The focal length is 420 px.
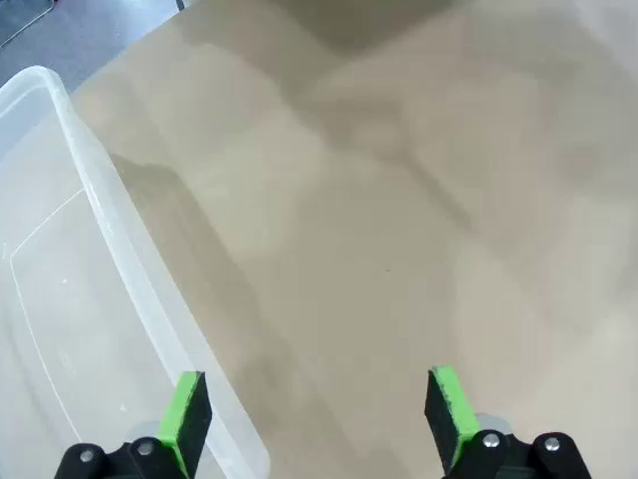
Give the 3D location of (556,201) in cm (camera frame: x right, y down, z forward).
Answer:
(16.6, -2.8, 25.7)

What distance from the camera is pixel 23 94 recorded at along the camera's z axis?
0.729ft

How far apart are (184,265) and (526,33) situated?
32.7 cm

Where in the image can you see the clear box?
(101,189)

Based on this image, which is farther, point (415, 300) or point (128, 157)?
point (128, 157)

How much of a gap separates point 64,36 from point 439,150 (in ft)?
6.319

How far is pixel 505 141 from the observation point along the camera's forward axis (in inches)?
10.61

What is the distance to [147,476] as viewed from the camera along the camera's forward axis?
0.261 ft

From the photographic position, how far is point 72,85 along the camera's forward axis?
138.6 cm

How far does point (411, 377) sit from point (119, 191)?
0.247 m

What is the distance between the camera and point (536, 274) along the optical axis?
0.249m

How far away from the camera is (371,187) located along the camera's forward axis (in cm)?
27.4

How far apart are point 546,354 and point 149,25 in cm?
168.7

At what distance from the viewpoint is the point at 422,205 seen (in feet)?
0.876

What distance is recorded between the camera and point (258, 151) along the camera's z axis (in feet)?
0.948

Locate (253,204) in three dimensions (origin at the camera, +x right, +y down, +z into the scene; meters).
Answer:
(-0.045, -0.024, 0.281)

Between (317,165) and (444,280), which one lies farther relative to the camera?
(317,165)

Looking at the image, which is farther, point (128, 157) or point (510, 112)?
point (128, 157)
